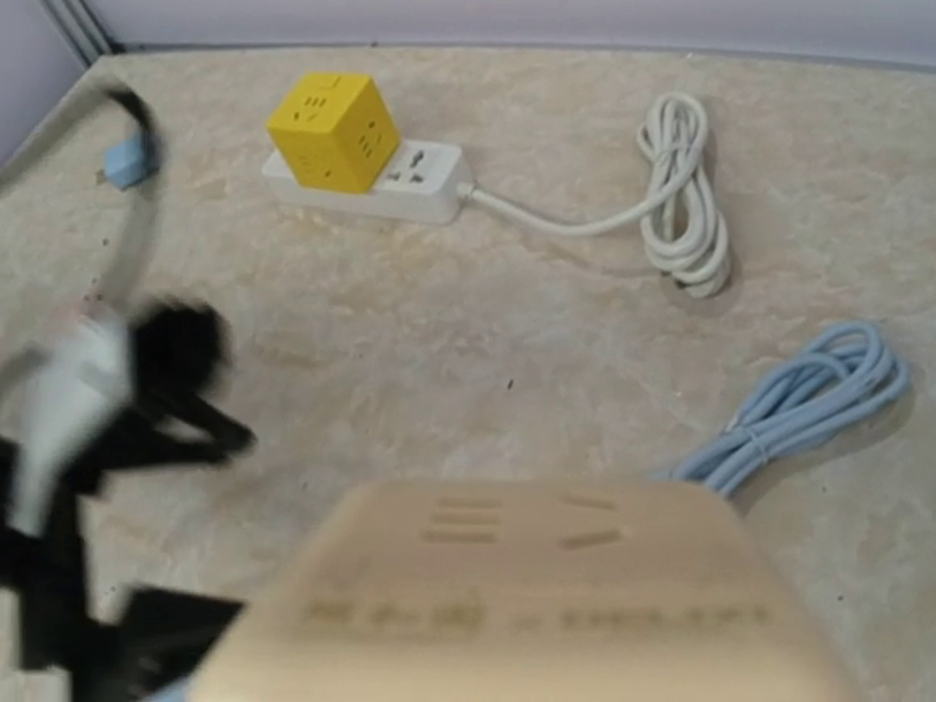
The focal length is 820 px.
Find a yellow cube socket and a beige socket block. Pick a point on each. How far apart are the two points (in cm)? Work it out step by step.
Yellow cube socket: at (332, 128), depth ≈ 51.0 cm
Beige socket block: at (514, 552), depth ≈ 7.8 cm
Offset in the image plane ≈ 18.0 cm
Depth offset = 51.0 − 7.8 = 43.2 cm
Distance = √(offset in the image plane² + depth offset²) = √(18.0² + 43.2²) = 46.8 cm
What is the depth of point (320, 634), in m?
0.062
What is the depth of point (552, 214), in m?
0.545
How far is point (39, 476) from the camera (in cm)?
26.1
